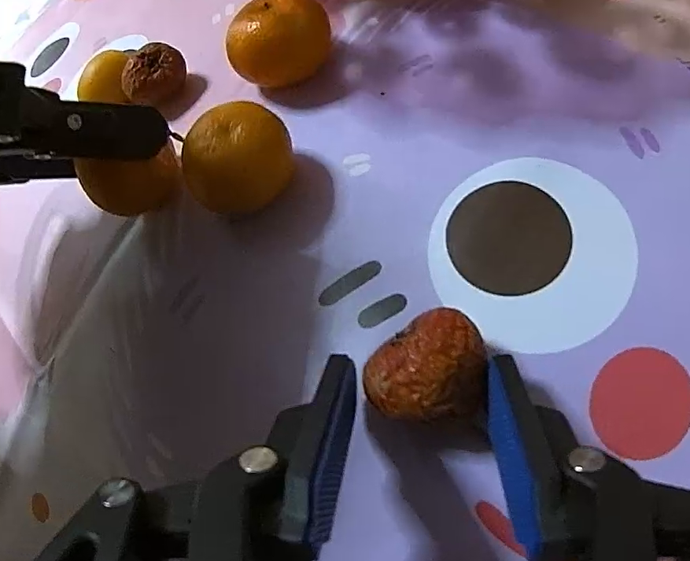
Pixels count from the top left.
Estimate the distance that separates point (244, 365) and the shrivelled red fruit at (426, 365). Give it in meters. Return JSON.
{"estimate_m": 0.070}

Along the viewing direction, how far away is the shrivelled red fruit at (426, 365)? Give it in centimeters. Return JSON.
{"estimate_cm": 10.7}

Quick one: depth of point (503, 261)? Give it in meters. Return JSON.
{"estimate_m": 0.142}

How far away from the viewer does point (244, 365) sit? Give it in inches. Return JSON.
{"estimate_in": 6.1}

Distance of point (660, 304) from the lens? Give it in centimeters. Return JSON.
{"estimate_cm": 12.3}

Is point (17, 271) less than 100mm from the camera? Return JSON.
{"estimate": false}

